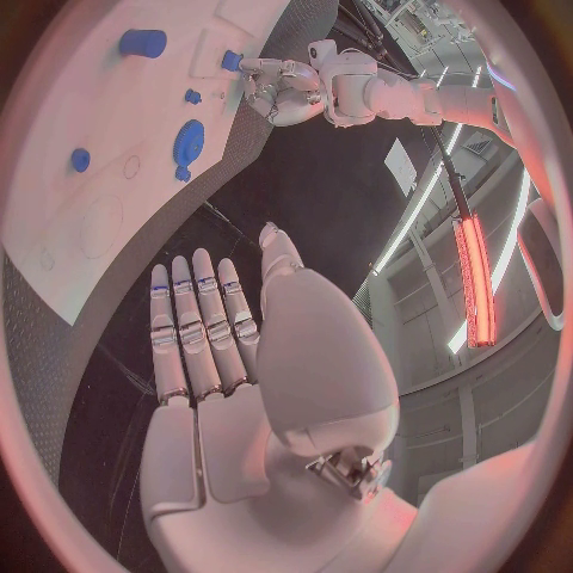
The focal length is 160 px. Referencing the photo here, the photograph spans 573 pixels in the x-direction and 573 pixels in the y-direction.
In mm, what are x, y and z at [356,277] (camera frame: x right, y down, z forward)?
(557, -45, 1104)

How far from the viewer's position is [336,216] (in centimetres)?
92.9

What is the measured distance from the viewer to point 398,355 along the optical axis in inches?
75.17

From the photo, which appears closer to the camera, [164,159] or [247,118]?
[164,159]

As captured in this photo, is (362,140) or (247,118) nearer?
(247,118)

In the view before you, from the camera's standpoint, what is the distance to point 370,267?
1070 mm

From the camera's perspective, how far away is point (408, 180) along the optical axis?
31.99 inches

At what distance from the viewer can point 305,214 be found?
927mm

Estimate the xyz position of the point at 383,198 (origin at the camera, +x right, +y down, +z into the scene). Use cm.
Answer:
(68.2, -45.8, 87.4)

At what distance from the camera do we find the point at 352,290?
1145 millimetres

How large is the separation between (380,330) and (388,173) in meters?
1.563

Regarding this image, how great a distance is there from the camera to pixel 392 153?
740 millimetres

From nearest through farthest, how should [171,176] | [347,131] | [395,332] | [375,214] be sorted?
[171,176]
[347,131]
[375,214]
[395,332]

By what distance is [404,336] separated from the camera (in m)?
2.181

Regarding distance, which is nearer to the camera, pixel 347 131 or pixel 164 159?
pixel 164 159

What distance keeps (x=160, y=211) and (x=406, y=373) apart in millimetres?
2925

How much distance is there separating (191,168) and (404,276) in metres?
3.256

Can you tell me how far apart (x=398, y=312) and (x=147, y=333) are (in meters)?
3.225

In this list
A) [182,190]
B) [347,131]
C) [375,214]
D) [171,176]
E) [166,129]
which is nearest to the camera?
[166,129]

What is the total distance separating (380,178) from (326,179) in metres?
0.370

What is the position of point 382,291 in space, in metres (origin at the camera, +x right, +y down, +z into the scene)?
(1.707, 0.089, 2.371)

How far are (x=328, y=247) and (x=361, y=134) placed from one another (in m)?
0.613

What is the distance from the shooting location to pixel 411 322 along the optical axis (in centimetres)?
215.1
